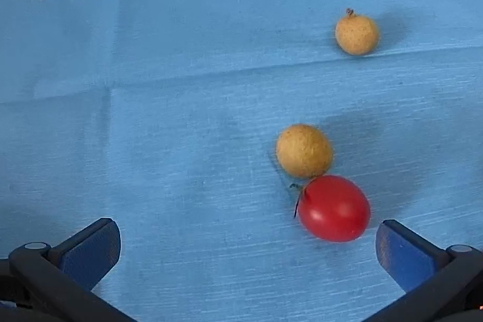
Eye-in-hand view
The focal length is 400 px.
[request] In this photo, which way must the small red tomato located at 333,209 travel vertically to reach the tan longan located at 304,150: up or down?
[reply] up
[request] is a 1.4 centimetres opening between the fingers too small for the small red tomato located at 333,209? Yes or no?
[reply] yes
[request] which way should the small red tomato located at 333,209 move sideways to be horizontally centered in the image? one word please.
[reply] left
